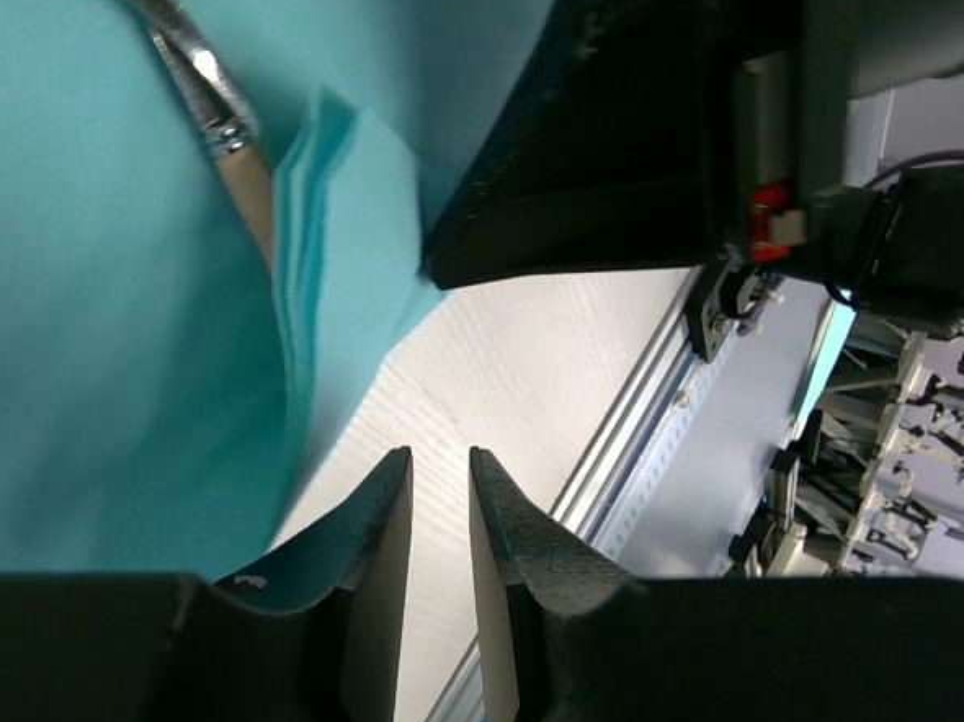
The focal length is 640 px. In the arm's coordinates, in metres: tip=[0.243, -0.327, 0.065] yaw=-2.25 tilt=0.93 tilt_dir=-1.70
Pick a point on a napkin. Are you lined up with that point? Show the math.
Napkin: pixel (66, 312)
Where the gripper would land if lowered straight down: (334, 411)
Error right in the image ~ -0.055 m
Error up in the image ~ 0.040 m
Image right, in the arm's axes = (cos(yaw), sin(yaw)) = (cos(-2.25), sin(-2.25)) = (-0.628, -0.778)
Image up, in the arm's axes = (-sin(yaw), cos(yaw)) = (0.778, -0.628)
Move = error right * image right + error up * image up = -0.055 * (-0.628, -0.778) + 0.040 * (0.778, -0.628) = (0.066, 0.018) m
Goal = tip + move = (0.243, -0.327) + (0.066, 0.018) = (0.309, -0.309) m
Length of the move = sqrt(0.066**2 + 0.018**2) = 0.068 m
Lined up (within 0.02 m)? 0.068 >= 0.02, so no
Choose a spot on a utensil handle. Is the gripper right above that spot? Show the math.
Utensil handle: pixel (223, 124)
Where the gripper would land if lowered straight down: (334, 411)
Error right in the image ~ -0.019 m
Error up in the image ~ 0.072 m
Image right, in the arm's axes = (cos(yaw), sin(yaw)) = (cos(-2.25), sin(-2.25)) = (-0.628, -0.778)
Image up, in the arm's axes = (-sin(yaw), cos(yaw)) = (0.778, -0.628)
Move = error right * image right + error up * image up = -0.019 * (-0.628, -0.778) + 0.072 * (0.778, -0.628) = (0.068, -0.030) m
Goal = tip + move = (0.243, -0.327) + (0.068, -0.030) = (0.311, -0.357) m
Length of the move = sqrt(0.068**2 + (-0.030)**2) = 0.074 m
Lined up (within 0.02 m)? 0.074 >= 0.02, so no
